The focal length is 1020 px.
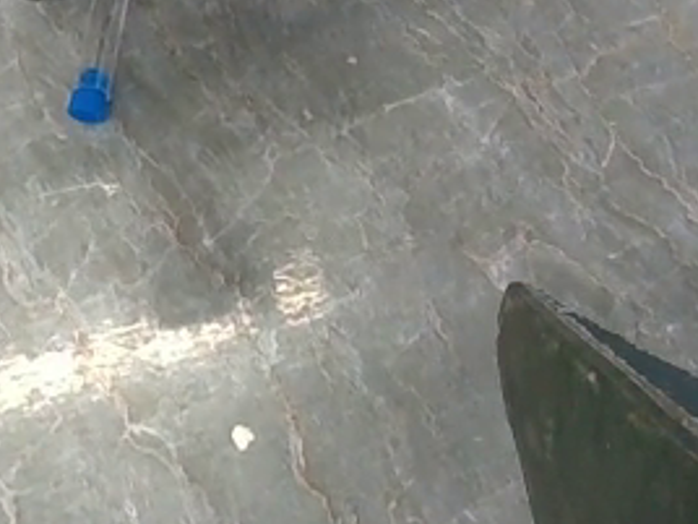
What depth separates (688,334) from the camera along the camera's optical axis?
32.3 centimetres

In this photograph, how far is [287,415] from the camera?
32.1 cm

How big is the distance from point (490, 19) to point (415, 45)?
0.093ft

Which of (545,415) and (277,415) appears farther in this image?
(277,415)

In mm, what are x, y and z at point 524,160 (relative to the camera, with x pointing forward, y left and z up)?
(344, -58, 34)

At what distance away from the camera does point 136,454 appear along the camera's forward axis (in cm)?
32.0

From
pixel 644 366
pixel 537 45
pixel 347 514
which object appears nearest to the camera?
pixel 644 366

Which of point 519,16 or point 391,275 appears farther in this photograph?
point 519,16

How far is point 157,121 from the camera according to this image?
35.7 cm

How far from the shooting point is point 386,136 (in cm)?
35.0

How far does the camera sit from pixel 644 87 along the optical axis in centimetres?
35.0

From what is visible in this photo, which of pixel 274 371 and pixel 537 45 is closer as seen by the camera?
pixel 274 371

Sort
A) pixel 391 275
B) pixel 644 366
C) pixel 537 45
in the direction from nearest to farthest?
pixel 644 366, pixel 391 275, pixel 537 45

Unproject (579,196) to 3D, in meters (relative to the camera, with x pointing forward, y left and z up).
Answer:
(0.339, -0.074, 0.022)

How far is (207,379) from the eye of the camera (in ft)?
1.07

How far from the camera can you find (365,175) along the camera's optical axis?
345mm

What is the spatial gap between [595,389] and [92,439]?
23.8 cm

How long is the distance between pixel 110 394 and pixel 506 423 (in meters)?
0.12

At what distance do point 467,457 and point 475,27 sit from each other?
14.9 cm

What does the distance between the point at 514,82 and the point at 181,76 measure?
11.8 cm

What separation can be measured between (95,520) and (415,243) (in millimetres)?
133

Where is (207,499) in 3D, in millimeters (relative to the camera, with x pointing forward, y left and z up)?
(315, 44, -72)

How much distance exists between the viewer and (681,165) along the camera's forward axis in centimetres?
34.0
